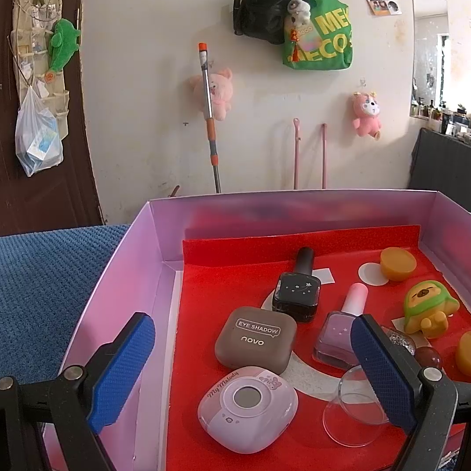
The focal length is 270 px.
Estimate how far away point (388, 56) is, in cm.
103.7
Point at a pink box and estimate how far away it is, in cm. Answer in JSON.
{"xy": [142, 278], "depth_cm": 19.8}
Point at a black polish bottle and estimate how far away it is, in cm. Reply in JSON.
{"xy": [296, 296], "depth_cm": 19.3}
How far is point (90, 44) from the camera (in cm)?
86.9
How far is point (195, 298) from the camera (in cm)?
21.9
